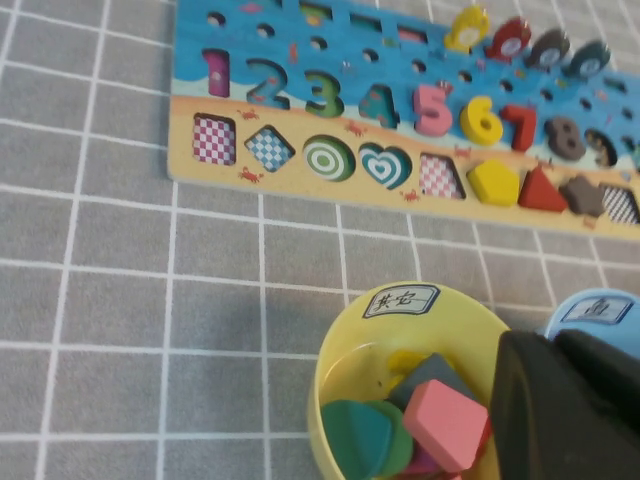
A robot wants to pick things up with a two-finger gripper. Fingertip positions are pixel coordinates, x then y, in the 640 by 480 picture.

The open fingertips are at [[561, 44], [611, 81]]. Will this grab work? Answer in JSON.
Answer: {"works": true}

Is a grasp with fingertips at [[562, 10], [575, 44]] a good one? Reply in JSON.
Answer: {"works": false, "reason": "misses"}

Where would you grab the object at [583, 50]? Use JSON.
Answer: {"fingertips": [[582, 43], [589, 83]]}

